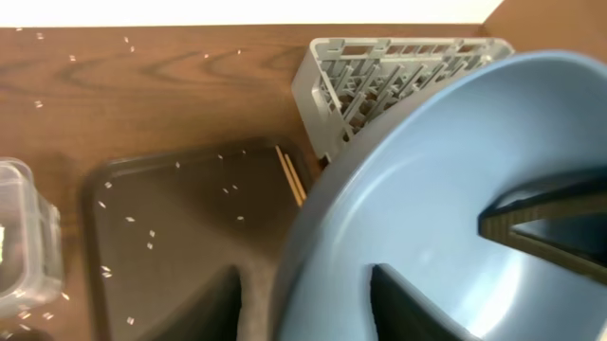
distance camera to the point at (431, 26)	79.0 centimetres
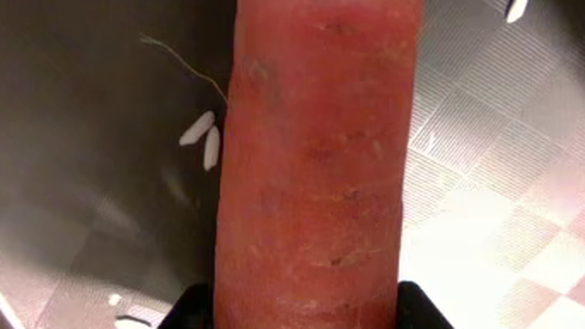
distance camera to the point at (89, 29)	7.4 centimetres
